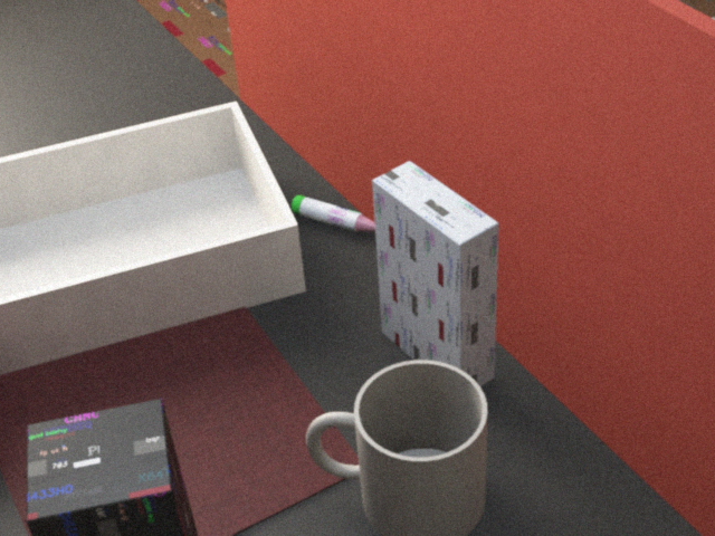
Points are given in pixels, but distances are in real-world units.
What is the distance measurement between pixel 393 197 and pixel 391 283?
90 mm

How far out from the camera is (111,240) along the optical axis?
1.033 m

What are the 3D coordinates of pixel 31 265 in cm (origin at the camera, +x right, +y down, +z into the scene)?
(-29.5, -0.3, 101.4)

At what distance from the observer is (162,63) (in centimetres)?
127.0

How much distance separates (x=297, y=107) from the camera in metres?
1.724

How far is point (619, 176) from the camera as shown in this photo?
3.578ft

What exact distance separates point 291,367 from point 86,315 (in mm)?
171

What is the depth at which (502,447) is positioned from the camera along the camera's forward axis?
0.829 m

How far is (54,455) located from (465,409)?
0.302 metres

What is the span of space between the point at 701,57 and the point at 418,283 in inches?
12.51

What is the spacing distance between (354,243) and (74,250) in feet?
0.845

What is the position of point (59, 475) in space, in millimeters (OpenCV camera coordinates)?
(-153, 106, 573)

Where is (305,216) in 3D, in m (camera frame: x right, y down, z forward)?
(-0.048, -0.048, 1.040)

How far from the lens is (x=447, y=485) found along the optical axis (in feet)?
2.377

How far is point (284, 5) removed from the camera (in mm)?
1612

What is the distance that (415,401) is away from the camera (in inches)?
31.21

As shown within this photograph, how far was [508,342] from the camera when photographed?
1432mm
